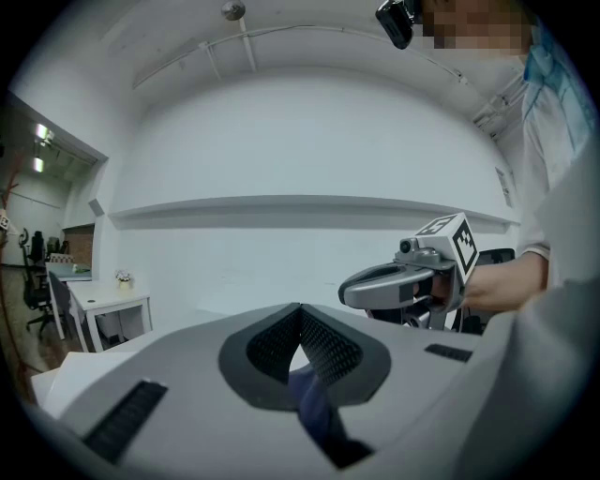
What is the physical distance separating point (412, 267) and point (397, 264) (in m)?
0.034

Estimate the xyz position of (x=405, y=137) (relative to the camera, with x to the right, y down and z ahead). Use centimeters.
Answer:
(83.9, -79.6, 82.0)

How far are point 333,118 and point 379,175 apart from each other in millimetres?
541

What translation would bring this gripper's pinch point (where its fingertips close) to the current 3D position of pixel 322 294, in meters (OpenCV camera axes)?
(0.132, 0.306, 0.731)

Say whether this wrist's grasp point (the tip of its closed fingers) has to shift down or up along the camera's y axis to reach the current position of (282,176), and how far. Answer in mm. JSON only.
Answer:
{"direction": "up", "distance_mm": 408}

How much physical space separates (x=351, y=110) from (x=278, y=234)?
111.6cm

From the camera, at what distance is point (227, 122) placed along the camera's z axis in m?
0.843

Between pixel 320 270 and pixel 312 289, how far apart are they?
0.417 feet

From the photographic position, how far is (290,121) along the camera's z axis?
2.716 ft

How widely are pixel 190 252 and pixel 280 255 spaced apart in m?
0.672

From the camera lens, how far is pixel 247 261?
0.865m

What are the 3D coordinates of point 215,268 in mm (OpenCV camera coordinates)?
(-572, 211, 863)

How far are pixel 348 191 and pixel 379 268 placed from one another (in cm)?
68.2

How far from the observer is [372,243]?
85.7 cm

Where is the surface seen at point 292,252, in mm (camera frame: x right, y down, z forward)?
(-41, 93, 864)

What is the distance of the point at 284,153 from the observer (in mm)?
798

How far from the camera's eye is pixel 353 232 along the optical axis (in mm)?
866

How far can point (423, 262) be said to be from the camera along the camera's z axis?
0.138 m

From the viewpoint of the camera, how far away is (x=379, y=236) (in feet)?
2.821

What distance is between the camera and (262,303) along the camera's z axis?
33.23 inches

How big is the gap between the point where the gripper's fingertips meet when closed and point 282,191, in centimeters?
73.8

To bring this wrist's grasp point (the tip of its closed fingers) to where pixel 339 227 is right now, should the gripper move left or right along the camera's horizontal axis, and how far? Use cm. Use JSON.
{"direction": "right", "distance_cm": 24.7}
